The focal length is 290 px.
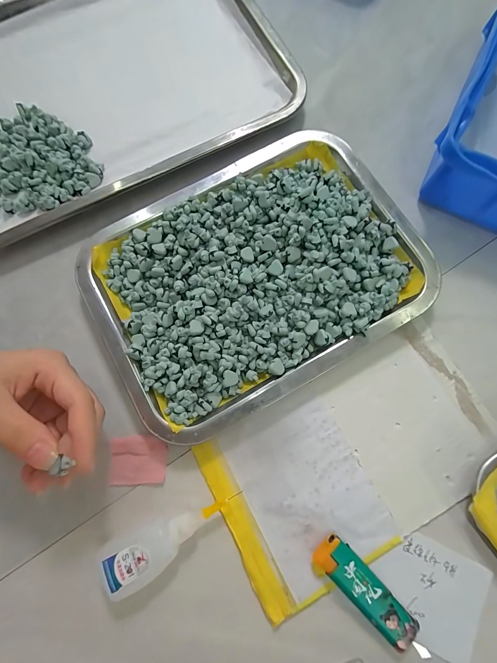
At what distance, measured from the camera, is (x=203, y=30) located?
37.1 centimetres

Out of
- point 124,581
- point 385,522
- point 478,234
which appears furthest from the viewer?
point 478,234

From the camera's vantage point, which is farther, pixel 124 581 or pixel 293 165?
pixel 293 165

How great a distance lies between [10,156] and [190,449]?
1.006ft

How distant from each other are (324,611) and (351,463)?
0.325 feet

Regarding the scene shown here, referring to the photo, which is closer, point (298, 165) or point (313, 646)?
point (313, 646)

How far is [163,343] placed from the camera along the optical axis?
220 millimetres

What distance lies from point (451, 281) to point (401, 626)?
258mm

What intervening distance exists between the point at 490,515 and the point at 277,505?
145 mm

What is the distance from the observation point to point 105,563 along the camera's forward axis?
19.2cm

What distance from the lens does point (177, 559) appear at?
0.689ft

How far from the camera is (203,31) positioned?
373 millimetres

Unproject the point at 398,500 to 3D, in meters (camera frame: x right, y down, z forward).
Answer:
(0.110, 0.124, 0.215)

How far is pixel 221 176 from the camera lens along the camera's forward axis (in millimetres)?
257

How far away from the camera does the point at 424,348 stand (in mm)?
240

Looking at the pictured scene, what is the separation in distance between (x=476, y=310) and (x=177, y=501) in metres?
0.292

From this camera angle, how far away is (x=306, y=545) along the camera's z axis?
0.207 meters

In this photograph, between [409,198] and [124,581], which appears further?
[409,198]

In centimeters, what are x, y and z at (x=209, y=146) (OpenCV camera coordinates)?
(-3.5, -16.6, 26.2)

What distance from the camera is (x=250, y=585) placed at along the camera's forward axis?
205mm

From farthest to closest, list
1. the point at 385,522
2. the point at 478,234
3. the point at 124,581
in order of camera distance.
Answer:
the point at 478,234, the point at 385,522, the point at 124,581

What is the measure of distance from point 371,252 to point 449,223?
0.102 metres

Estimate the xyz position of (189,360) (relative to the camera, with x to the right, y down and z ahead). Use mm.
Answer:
(-44, 22, 219)
